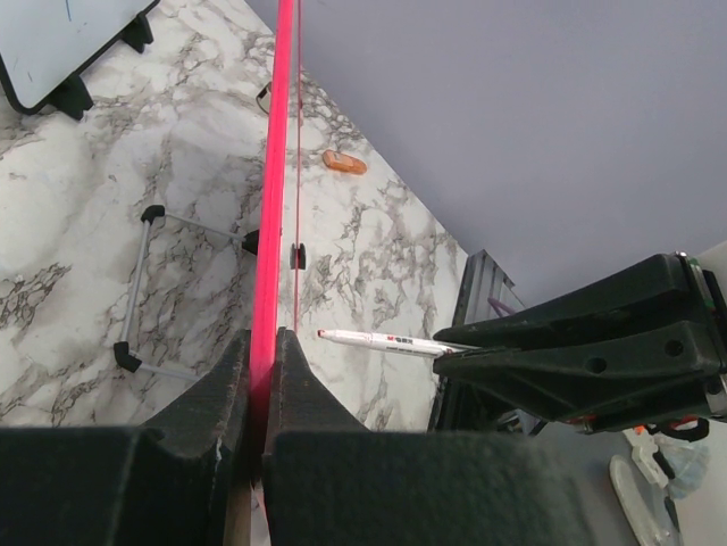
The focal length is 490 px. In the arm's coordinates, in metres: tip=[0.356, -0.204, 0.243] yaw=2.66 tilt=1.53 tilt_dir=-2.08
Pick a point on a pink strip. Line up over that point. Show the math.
Pink strip: at (269, 230)
Going straight down, the gripper lands at: (54, 494)
Error right in the image ~ -0.018 m (measured parallel to the ground, though from here the point appears right of the landing spot)
Error up in the image ~ 0.014 m
Image right, in the arm's axes = (cos(yaw), sin(yaw)) = (cos(2.66), sin(2.66)) = (-0.886, 0.463)
Image up, in the arm's axes = (-sin(yaw), cos(yaw)) = (-0.463, -0.886)
Move = error right * image right + error up * image up = -0.018 * (-0.886, 0.463) + 0.014 * (-0.463, -0.886) = (0.009, -0.021) m
New position = tip + move = (0.356, -0.204) + (0.009, -0.021) = (0.365, -0.225) m
Length of the move = sqrt(0.009**2 + (-0.021)**2) = 0.023 m
Already lined up (within 0.02 m)? 0.023 >= 0.02, so no
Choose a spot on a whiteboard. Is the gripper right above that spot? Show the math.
Whiteboard: at (46, 34)
Going straight down, the gripper lands at: (54, 494)
Error right in the image ~ -0.111 m
Error up in the image ~ 0.312 m
Image right, in the arm's axes = (cos(yaw), sin(yaw)) = (cos(2.66), sin(2.66)) = (-0.886, 0.463)
Image up, in the arm's axes = (-sin(yaw), cos(yaw)) = (-0.463, -0.886)
Move = error right * image right + error up * image up = -0.111 * (-0.886, 0.463) + 0.312 * (-0.463, -0.886) = (-0.046, -0.328) m
New position = tip + move = (0.356, -0.204) + (-0.046, -0.328) = (0.310, -0.532) m
Length of the move = sqrt((-0.046)**2 + (-0.328)**2) = 0.331 m
Lined up (within 0.02 m)? 0.331 >= 0.02, so no
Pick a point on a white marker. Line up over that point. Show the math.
White marker: at (379, 341)
Going straight down, the gripper lands at: (54, 494)
Error right in the image ~ 0.115 m
Error up in the image ~ 0.063 m
Image right, in the arm's axes = (cos(yaw), sin(yaw)) = (cos(2.66), sin(2.66)) = (-0.886, 0.463)
Image up, in the arm's axes = (-sin(yaw), cos(yaw)) = (-0.463, -0.886)
Move = error right * image right + error up * image up = 0.115 * (-0.886, 0.463) + 0.063 * (-0.463, -0.886) = (-0.131, -0.003) m
New position = tip + move = (0.356, -0.204) + (-0.131, -0.003) = (0.225, -0.207) m
Length of the move = sqrt((-0.131)**2 + (-0.003)**2) = 0.131 m
Already lined up (within 0.02 m)? 0.131 >= 0.02, so no
